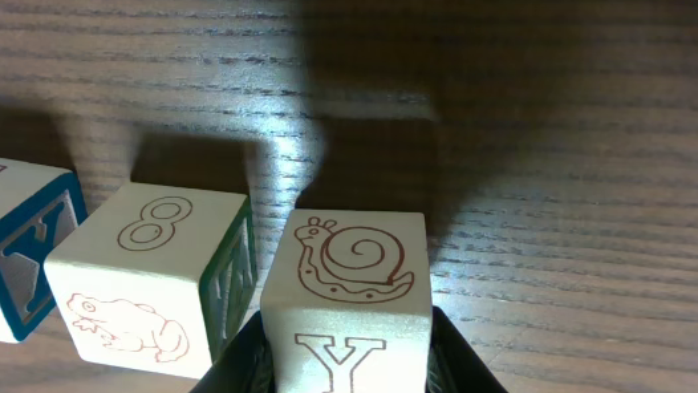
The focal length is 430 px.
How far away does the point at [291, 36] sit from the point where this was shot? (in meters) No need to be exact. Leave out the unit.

0.08

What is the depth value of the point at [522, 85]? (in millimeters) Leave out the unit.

79

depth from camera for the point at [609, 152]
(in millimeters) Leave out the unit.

83

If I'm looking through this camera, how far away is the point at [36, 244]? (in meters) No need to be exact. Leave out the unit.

0.09

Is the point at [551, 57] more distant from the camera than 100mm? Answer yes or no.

No

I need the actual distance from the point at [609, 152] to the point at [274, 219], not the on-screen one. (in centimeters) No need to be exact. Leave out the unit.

7

